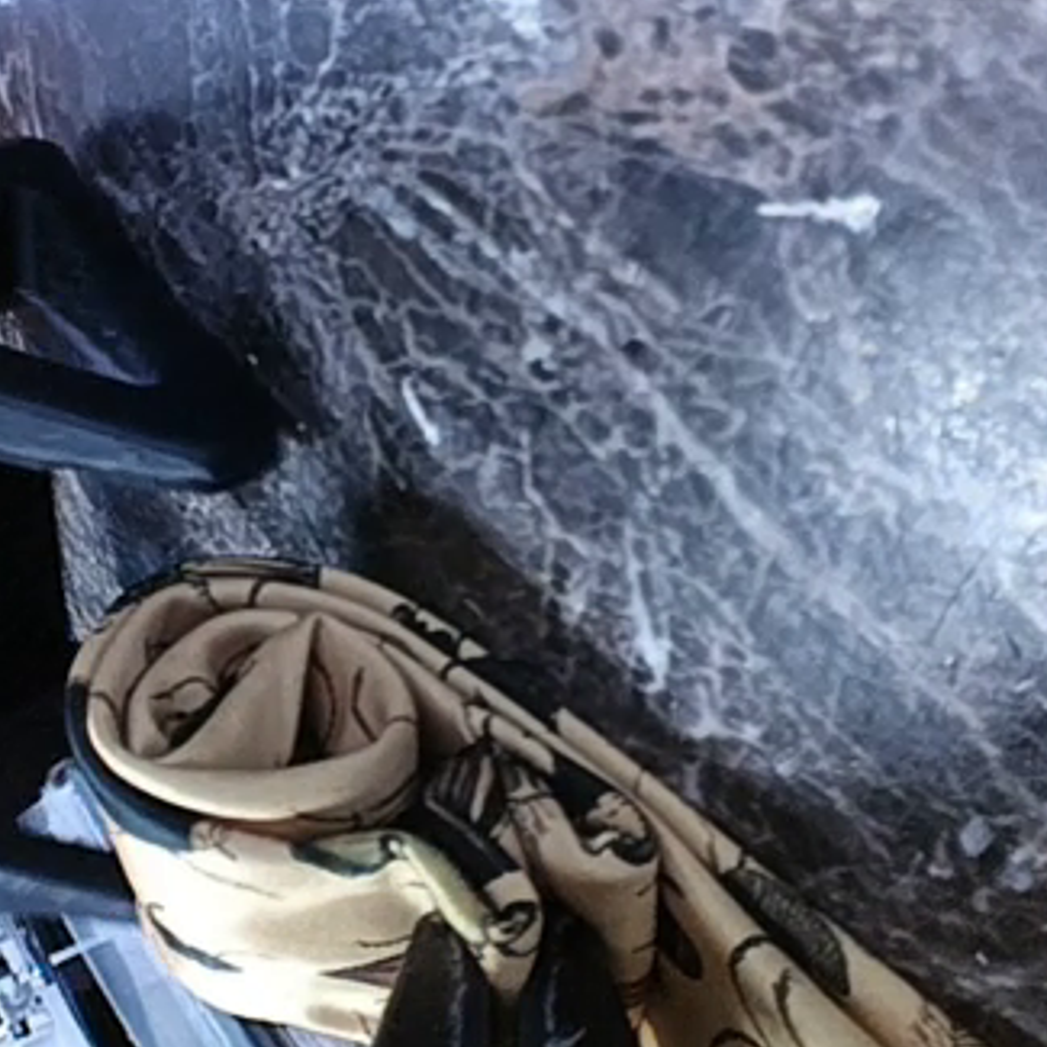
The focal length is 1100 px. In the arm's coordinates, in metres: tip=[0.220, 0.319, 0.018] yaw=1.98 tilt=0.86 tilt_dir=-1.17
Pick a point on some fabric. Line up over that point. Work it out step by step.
Fabric: at (423, 813)
Going straight down, the gripper lands at: (600, 889)
Offset right in the picture ≈ -0.006 m
Offset up in the picture ≈ 0.018 m
Picture right, in the arm's axes = (cos(yaw), sin(yaw)) = (cos(1.98), sin(1.98)) = (-0.398, 0.917)
Picture up, in the arm's axes = (-sin(yaw), cos(yaw)) = (-0.917, -0.398)
Move = offset right × picture right + offset up × picture up = -0.006 × (-0.398, 0.917) + 0.018 × (-0.917, -0.398) = (-0.014, -0.013) m
New position = tip + move = (0.220, 0.319) + (-0.014, -0.013) = (0.206, 0.306) m
Length of the move = √((-0.014)² + (-0.013)²) = 0.019 m
Lined up before the move (within 0.02 m)? 0.019 < 0.02, so yes
